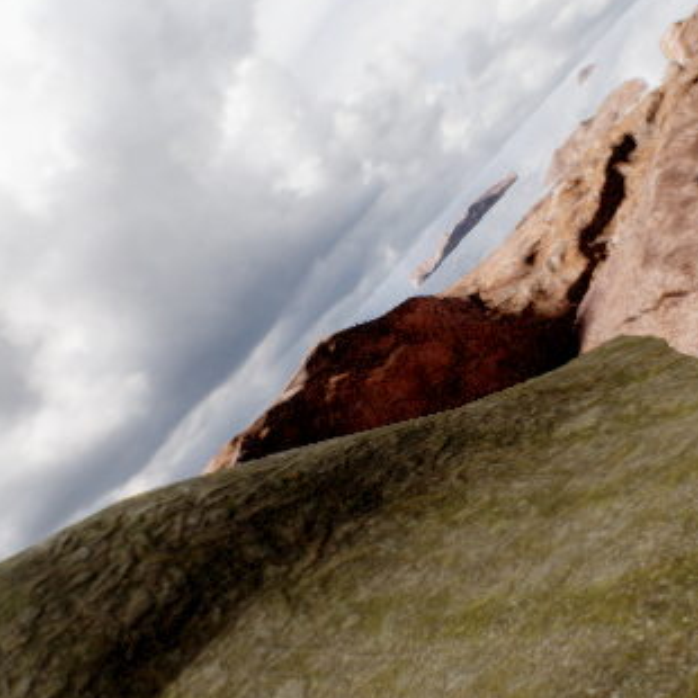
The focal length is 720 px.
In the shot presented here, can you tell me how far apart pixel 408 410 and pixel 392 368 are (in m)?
2.93

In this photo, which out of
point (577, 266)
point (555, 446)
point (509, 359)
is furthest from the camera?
point (577, 266)

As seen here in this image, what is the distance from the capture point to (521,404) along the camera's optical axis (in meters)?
19.8

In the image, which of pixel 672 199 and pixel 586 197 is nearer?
pixel 672 199

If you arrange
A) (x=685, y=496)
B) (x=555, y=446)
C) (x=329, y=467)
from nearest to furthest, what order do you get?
(x=685, y=496) < (x=555, y=446) < (x=329, y=467)

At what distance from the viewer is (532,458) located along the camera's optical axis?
16.1 meters

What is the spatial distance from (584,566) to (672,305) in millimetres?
13144

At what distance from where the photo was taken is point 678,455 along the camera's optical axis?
10.9 m

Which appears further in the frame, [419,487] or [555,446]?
[419,487]

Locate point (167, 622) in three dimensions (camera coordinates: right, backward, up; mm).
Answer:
(-3784, -16195, -5890)

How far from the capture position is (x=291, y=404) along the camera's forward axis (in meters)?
32.4

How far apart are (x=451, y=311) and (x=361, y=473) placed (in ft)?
79.8

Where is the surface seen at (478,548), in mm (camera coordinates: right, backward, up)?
(2414, -12968, -3641)

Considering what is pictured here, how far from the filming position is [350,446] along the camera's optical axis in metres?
20.9

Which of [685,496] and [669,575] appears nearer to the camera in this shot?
[669,575]

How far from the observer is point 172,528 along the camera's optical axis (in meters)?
19.2

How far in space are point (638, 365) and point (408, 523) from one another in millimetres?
7911

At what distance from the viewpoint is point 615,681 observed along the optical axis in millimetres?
5984

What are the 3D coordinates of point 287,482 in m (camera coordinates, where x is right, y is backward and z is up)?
(-1.53, -19.52, -3.56)

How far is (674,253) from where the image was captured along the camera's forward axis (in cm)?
2187

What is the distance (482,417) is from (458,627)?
10021 mm

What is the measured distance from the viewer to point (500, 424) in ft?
61.9

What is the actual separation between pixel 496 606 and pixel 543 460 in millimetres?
6109
